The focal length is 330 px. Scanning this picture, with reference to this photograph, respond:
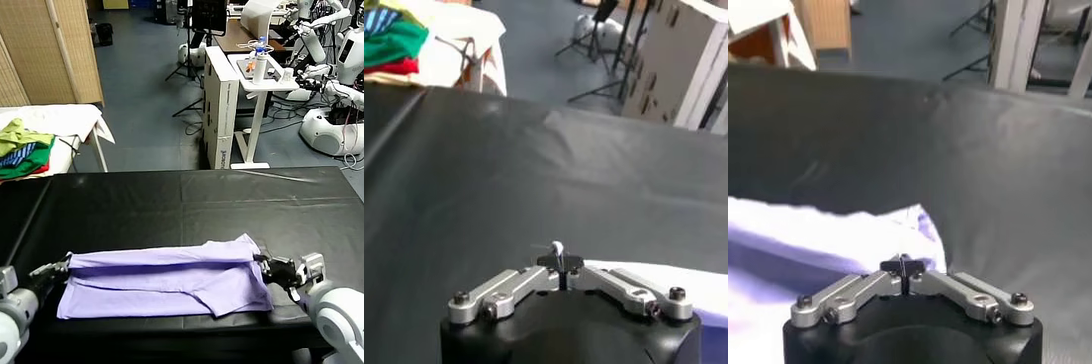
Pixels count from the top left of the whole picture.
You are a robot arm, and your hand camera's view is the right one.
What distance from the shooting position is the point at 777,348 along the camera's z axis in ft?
0.796

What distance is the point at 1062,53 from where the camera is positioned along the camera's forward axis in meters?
2.767

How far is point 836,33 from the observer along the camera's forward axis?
100.30 inches

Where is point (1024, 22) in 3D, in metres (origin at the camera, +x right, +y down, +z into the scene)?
(0.369, -0.518, 1.090)

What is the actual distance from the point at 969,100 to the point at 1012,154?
141mm

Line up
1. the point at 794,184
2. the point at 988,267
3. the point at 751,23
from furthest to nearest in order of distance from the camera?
the point at 751,23 → the point at 794,184 → the point at 988,267

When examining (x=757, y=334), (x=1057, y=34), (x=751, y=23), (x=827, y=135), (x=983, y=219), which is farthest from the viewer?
(x=1057, y=34)

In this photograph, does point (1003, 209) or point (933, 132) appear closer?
point (1003, 209)

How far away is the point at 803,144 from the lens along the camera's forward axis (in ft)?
1.408

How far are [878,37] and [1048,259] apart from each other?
3.193 m

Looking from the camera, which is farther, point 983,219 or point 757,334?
point 983,219

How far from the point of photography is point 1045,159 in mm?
407

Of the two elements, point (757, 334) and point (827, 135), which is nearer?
point (757, 334)

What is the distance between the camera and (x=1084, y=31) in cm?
295.4

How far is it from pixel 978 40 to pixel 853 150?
9.654 ft

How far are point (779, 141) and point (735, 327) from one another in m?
0.257

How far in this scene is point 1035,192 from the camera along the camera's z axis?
0.366 metres

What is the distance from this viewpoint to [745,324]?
253 millimetres

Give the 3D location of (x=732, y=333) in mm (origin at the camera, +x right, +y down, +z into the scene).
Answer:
(-136, 116, 236)

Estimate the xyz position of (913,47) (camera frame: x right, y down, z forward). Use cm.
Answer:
(2.6, -117.3, 287.6)

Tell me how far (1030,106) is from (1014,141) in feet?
0.321

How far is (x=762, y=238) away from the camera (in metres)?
0.244

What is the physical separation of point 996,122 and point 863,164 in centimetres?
20.1
